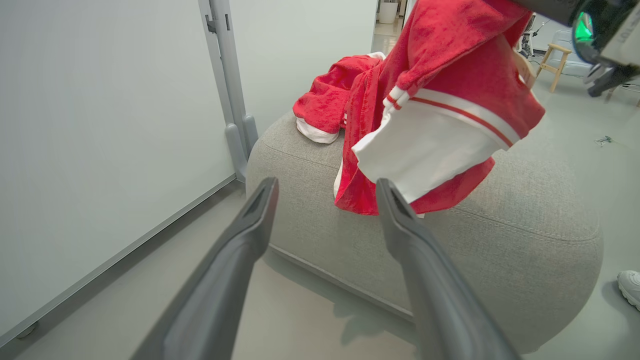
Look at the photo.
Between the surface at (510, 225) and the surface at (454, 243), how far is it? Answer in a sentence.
It's about 2.6 in.
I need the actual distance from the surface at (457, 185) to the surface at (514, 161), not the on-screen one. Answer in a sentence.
The distance is about 7.3 in.
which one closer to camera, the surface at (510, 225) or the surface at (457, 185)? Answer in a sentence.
The nearer one is the surface at (457, 185).
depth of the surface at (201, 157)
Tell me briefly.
Approximately 25.0 in.
